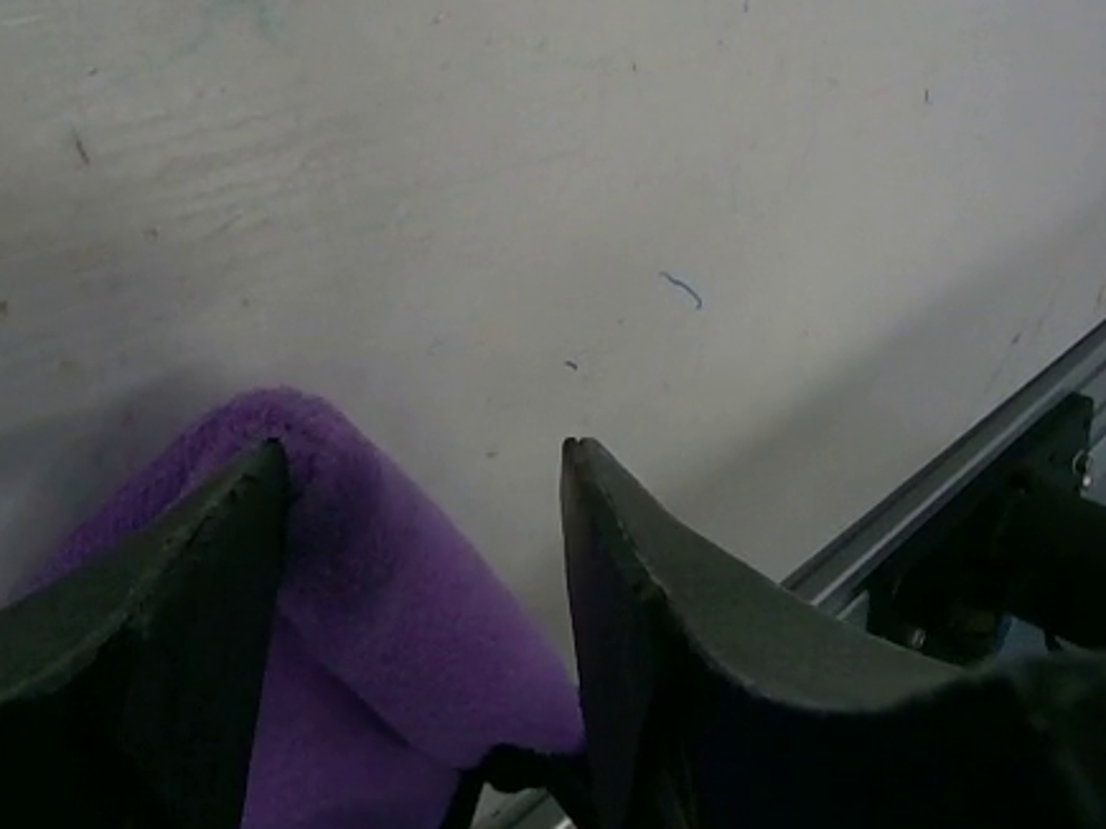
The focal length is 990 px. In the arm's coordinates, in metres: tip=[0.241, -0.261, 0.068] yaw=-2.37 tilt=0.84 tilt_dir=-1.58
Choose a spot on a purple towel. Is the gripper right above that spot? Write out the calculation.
Purple towel: at (377, 619)
Spot straight below the gripper: (244, 340)
Gap right in the image ~ 0.010 m
Gap up in the image ~ -0.050 m
Image right, in the arm's axes = (cos(yaw), sin(yaw)) = (cos(-2.37), sin(-2.37)) = (-0.717, -0.697)
Image up, in the arm's axes = (-sin(yaw), cos(yaw)) = (0.697, -0.717)
Move = gap right * image right + gap up * image up = 0.010 * (-0.717, -0.697) + (-0.050) * (0.697, -0.717) = (-0.042, 0.029) m
New position = tip + move = (0.241, -0.261) + (-0.042, 0.029) = (0.199, -0.232) m
Distance to move = sqrt((-0.042)**2 + 0.029**2) = 0.051 m
Lined up (within 0.02 m)? 0.051 >= 0.02, so no
